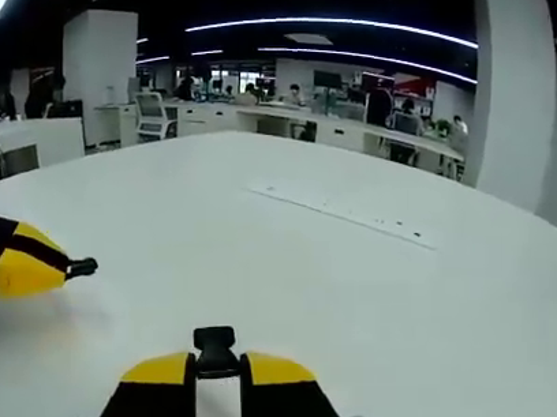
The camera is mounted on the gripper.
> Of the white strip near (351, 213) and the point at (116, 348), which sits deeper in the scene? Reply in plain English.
Farther: the white strip near (351, 213)
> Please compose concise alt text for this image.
Yellow and black gripper parts at a white table bearing a thin pale strip, with an office in the background.
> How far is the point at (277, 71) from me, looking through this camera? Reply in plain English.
540.5 centimetres.
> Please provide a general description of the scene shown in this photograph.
The photograph shows a broad white tabletop viewed through a wide-angle lens, with yellow and black gripper parts at the lower and left edges. A long, thin white strip with small dark marks lies on the table. Beyond it is an open office with desks, chairs and several seated people beneath linear ceiling lights.
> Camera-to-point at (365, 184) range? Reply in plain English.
The depth is 62.7 centimetres.
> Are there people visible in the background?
Yes, several people are visible.
